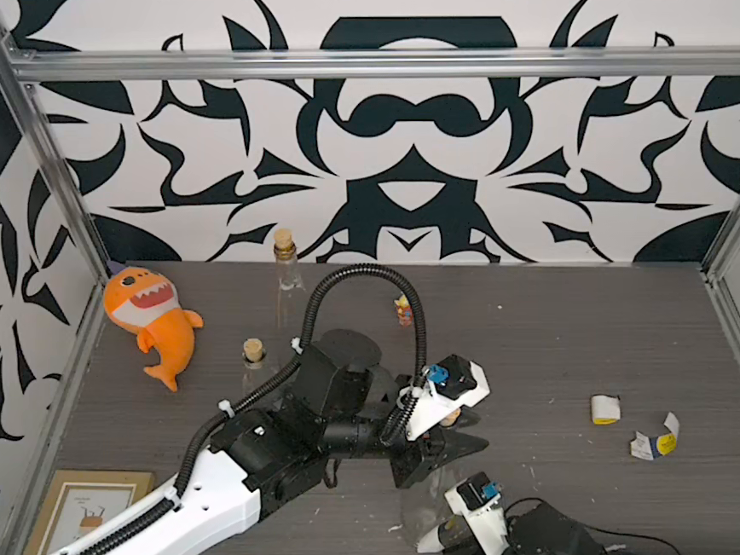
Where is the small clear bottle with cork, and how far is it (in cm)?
(254, 349), 76.5 cm
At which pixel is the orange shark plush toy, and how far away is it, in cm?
(160, 326), 106.1 cm
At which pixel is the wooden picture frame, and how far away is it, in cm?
(75, 500), 92.3 cm
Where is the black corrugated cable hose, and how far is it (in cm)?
(117, 534), 45.3 cm
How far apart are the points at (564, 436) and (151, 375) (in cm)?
66.0
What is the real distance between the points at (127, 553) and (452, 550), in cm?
43.8
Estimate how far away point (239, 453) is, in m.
0.53
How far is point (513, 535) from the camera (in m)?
0.63
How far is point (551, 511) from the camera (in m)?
0.63
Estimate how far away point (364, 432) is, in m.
0.61
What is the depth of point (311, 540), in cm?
91.0
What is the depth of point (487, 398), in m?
0.60
